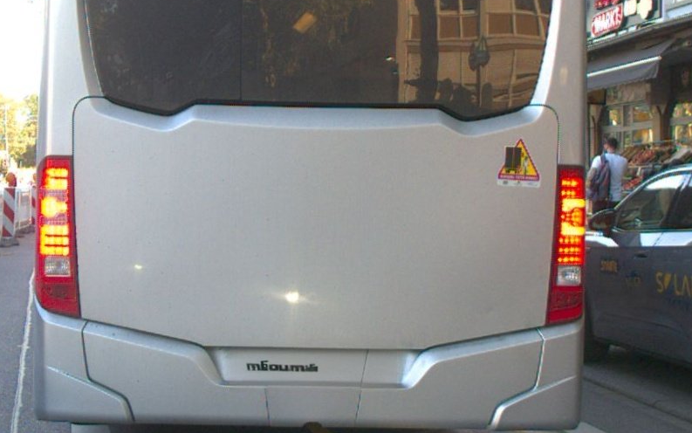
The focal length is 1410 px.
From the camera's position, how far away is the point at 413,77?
20.6 feet

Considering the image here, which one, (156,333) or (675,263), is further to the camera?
(675,263)

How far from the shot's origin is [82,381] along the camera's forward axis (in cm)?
610

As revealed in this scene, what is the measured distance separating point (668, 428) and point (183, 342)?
4054 millimetres

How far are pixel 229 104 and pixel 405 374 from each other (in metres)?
1.39

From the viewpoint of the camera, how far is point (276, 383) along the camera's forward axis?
6237 millimetres

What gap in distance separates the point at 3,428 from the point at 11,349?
3.91 metres

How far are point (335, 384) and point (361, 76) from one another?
1.30 metres

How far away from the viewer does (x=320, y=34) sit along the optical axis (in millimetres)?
6220

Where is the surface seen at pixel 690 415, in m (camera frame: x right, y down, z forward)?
(2.27, 1.25, 9.71)

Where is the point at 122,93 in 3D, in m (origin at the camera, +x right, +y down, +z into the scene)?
(-0.99, -0.52, 6.14)

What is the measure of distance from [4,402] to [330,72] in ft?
13.4

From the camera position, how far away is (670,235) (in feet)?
34.3

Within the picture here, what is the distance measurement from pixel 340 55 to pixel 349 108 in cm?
23

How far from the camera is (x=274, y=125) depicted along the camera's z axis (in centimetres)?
620

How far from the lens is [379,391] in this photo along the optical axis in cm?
627

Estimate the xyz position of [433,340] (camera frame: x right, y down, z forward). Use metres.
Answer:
(0.38, 0.51, 6.29)

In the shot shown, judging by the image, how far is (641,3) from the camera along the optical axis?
76.0ft

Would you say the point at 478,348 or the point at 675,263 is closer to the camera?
the point at 478,348

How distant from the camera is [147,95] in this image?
609cm
